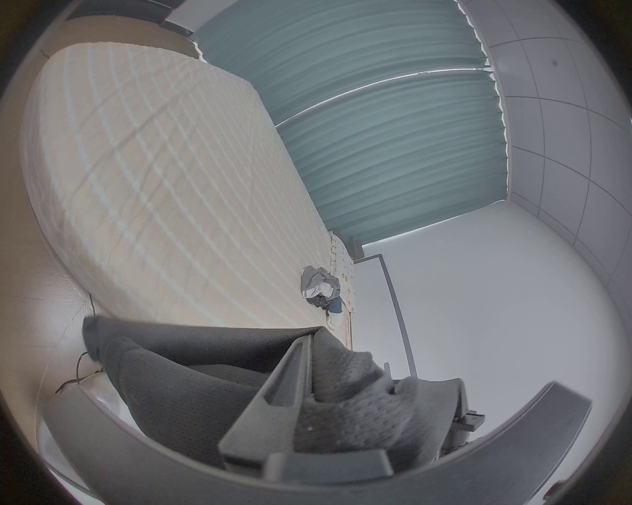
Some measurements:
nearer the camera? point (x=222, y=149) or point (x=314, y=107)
point (x=222, y=149)

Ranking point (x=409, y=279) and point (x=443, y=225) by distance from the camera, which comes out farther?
point (x=443, y=225)

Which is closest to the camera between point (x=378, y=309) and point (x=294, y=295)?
point (x=294, y=295)

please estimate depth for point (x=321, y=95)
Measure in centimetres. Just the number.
124

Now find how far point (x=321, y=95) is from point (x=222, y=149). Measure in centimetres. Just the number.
135

